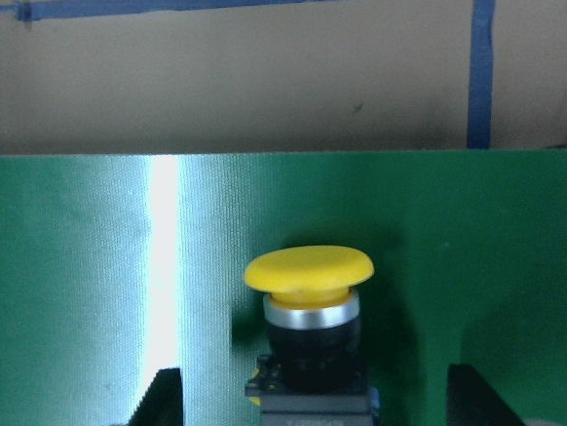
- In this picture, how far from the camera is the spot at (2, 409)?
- 0.186 m
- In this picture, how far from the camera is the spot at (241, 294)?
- 0.165 m
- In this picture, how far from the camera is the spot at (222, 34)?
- 0.229 m
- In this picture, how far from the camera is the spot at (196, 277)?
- 0.168 m
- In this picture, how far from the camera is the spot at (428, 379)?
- 0.156 m
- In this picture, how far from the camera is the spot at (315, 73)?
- 0.222 m
